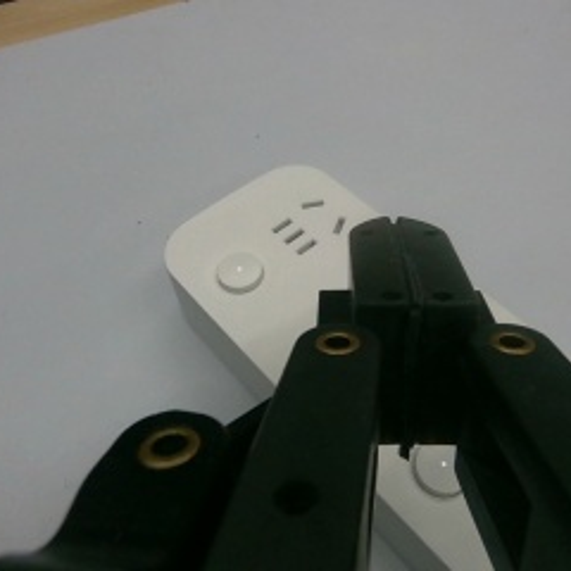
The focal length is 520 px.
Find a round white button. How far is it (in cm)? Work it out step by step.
Pixel: (239, 270)
Edges: (224, 289), (256, 257)
Size in the image = sqrt((256 - 224)^2 + (289 - 257)^2) = 45 px
Actual size: about 1.4 cm
Depth = focal length * actual size / size in the image = 520 * 1.4 / 45 = 16.2 cm
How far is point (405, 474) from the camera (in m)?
0.127
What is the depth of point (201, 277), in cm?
16.2
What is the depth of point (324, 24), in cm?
30.7
